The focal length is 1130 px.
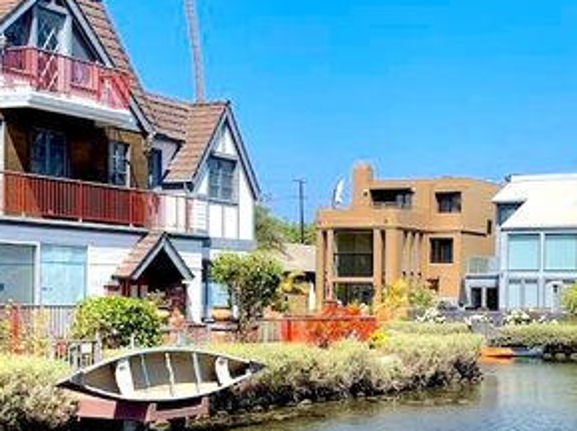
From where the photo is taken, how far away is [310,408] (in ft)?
108

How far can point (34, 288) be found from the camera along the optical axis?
31.2m

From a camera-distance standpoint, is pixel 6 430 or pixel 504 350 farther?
pixel 504 350

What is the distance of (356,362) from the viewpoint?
116ft

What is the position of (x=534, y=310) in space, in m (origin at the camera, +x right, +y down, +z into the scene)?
(15.02, 5.81, 67.99)

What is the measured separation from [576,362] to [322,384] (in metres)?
23.3

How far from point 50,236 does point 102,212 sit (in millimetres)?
2164

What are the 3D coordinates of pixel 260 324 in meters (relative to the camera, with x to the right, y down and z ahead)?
(-0.85, 3.37, 35.17)

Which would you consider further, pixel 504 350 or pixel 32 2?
pixel 504 350

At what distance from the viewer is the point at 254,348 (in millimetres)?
31452

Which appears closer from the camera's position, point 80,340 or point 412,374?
point 80,340

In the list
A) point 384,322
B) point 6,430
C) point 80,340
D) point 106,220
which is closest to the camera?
point 6,430

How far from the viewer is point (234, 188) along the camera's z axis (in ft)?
139

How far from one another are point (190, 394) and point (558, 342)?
33.2 m

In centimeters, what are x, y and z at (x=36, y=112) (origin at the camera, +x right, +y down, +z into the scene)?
(-701, -288, 3261)

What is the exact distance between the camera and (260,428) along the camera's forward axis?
28618mm

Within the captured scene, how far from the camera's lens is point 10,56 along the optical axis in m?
32.0

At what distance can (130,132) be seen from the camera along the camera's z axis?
1443 inches

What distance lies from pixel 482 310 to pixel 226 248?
119 ft

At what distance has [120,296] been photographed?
105ft

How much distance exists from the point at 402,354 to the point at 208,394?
1331cm

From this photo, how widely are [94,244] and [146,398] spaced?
8916mm

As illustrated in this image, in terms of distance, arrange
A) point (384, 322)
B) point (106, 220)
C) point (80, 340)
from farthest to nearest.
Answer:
point (384, 322) > point (106, 220) > point (80, 340)
